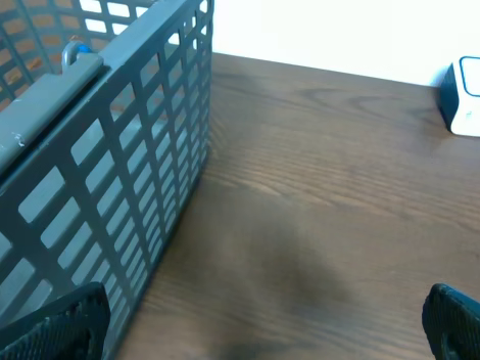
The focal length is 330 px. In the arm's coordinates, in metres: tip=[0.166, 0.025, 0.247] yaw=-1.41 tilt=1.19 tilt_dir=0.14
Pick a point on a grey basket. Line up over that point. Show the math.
Grey basket: at (62, 188)
Where the gripper would land: below the picture
Gap right in the picture ≈ -0.091 m
Gap up in the picture ≈ 0.062 m
Picture right, in the arm's axes = (cos(yaw), sin(yaw)) = (cos(-1.41), sin(-1.41)) = (0.160, -0.987)
Picture up, in the arm's axes = (-sin(yaw), cos(yaw)) = (0.987, 0.160)
Move = gap right × picture right + gap up × picture up = -0.091 × (0.160, -0.987) + 0.062 × (0.987, 0.160) = (0.047, 0.100) m
Target = tip + move = (0.166, 0.025) + (0.047, 0.100) = (0.213, 0.125) m
Distance to move = √(0.047² + 0.100²) = 0.110 m
Lined up to begin with (within 0.02 m)? 0.110 ≥ 0.02, so no
